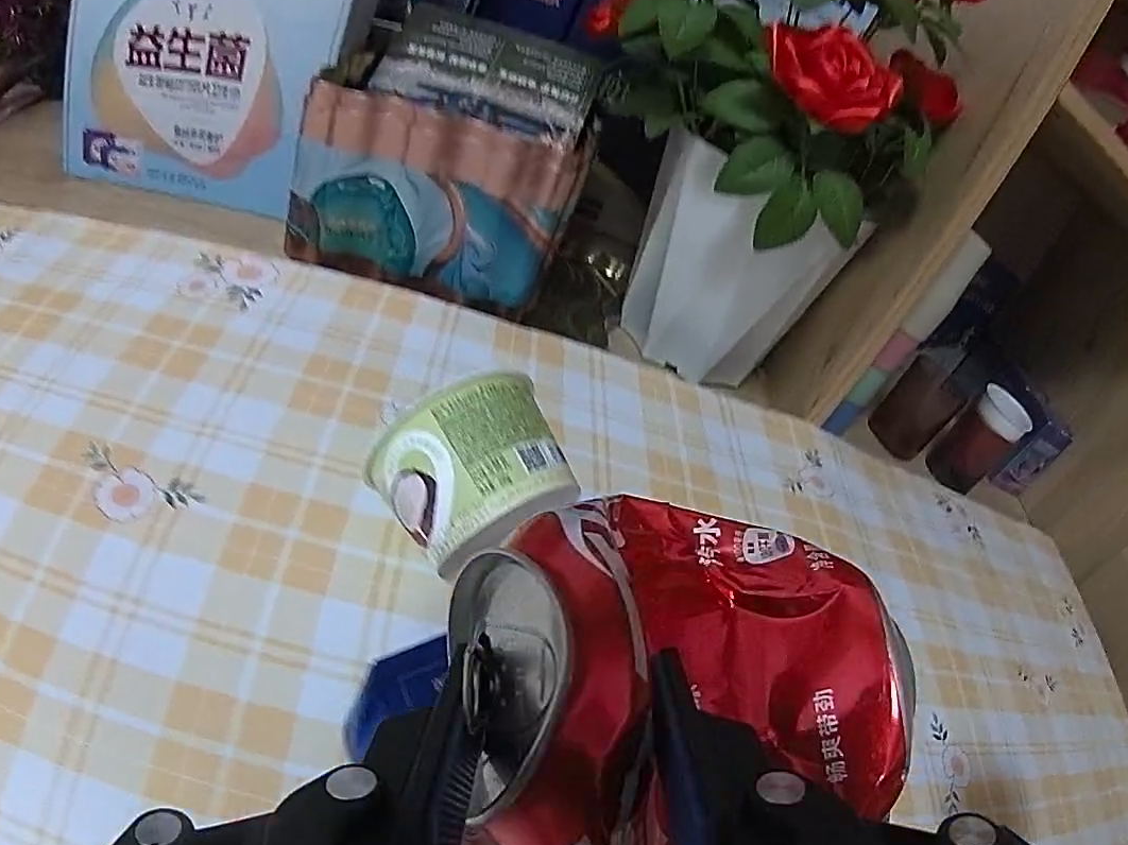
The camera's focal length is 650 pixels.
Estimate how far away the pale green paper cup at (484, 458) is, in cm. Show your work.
True span ≈ 7.1 cm
Edge pixels: (395, 515), (545, 421)
Span in pixels = √((545 − 395)² + (515 − 421)²) = 177 px
Distance = focal length × true span / span in pixels = 650 × 7.1 / 177 = 26.1 cm
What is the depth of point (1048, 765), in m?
0.358
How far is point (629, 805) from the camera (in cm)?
10.3
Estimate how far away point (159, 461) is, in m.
0.266
